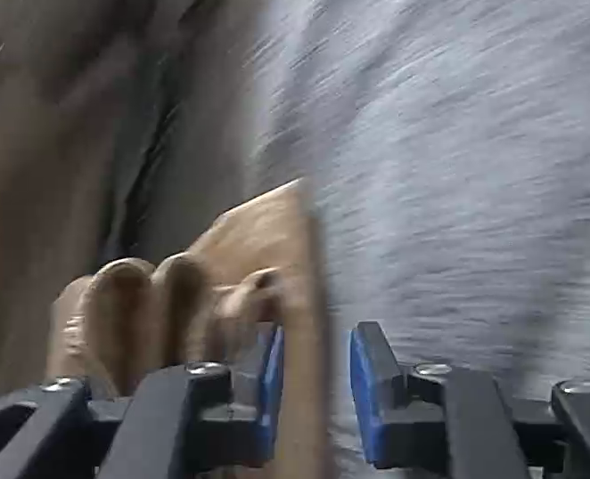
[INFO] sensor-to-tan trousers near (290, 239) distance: 21 centimetres
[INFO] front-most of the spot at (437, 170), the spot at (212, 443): The spot at (212, 443)
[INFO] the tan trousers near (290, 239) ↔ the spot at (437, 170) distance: 5 centimetres
